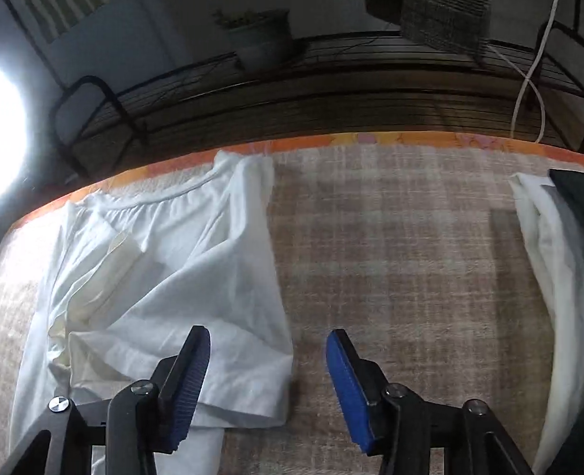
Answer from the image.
**Question:** Need depth of the white garment at 176,279 from the camera.
[a] 53.6 cm [b] 8.6 cm [c] 15.8 cm [d] 29.1 cm
**Answer:** [c] 15.8 cm

**Question:** what is distance between the white garment at 176,279 and the spot at 330,104
[a] 48.3 cm [b] 80.6 cm
**Answer:** [b] 80.6 cm

**Question:** Judge whether the spot at 170,151 lies more than 200 cm away from the camera.
[a] No [b] Yes
**Answer:** [a] No

